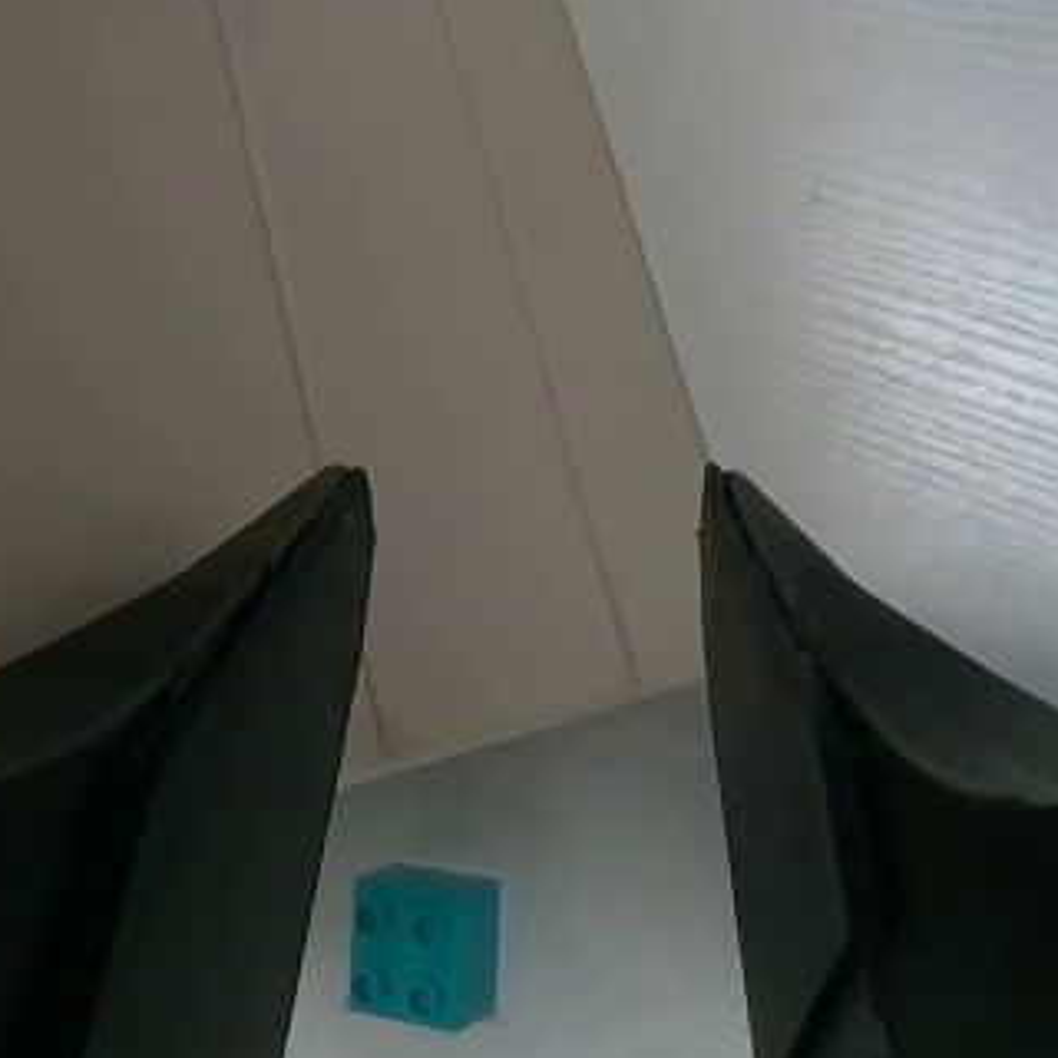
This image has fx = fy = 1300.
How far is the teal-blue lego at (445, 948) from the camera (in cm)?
32.3
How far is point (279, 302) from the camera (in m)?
0.177
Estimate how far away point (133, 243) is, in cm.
15.3
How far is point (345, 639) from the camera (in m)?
0.132
